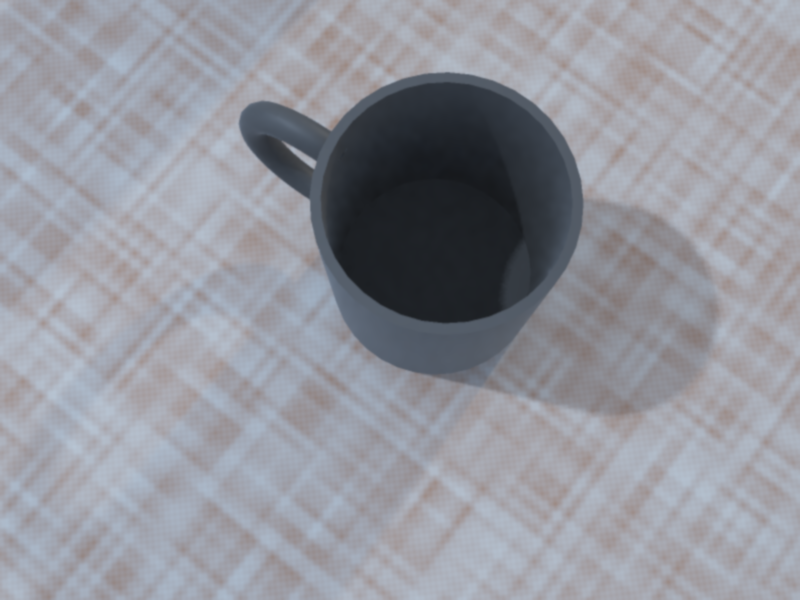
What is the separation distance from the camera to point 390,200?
0.34 m

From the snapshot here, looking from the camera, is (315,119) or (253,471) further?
(315,119)

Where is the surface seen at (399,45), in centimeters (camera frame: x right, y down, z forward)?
(0.0, -9.8, 35.3)

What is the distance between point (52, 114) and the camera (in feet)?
1.14

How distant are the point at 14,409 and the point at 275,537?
103 mm

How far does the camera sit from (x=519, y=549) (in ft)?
1.04

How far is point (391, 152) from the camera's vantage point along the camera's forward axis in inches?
11.86

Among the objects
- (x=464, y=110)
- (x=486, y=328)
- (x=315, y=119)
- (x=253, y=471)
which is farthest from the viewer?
(x=315, y=119)

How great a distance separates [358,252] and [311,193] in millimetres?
83

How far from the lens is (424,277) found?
331mm

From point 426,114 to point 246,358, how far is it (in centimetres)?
11.1

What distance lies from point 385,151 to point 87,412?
0.14 meters

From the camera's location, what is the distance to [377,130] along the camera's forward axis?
27.7 cm

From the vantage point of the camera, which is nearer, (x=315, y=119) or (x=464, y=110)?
(x=464, y=110)

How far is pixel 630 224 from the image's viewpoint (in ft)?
1.11

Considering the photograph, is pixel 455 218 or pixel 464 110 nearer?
pixel 464 110

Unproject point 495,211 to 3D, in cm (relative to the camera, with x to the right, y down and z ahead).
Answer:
(3.5, -3.2, 33.6)

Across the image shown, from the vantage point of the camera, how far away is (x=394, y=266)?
0.33 metres

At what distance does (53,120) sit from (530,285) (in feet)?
0.62

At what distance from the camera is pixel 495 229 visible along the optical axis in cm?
33.4

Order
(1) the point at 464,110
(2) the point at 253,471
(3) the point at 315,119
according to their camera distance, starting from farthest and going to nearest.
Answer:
(3) the point at 315,119 → (2) the point at 253,471 → (1) the point at 464,110

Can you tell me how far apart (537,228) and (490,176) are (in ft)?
0.09

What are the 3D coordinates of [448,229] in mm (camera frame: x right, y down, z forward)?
(18, -26, 334)
